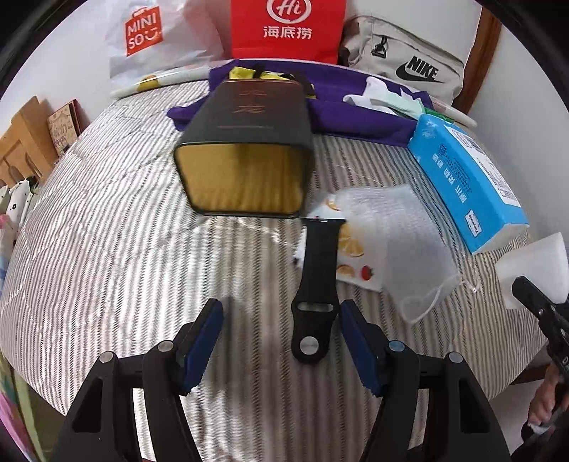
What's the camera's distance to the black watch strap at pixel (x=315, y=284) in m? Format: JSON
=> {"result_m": 0.126}
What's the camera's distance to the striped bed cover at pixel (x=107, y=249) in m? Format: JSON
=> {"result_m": 0.133}
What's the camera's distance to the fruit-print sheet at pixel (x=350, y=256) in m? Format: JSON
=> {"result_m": 0.142}
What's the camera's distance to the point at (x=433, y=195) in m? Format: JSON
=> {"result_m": 0.186}
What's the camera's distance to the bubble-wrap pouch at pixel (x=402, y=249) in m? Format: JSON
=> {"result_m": 0.149}
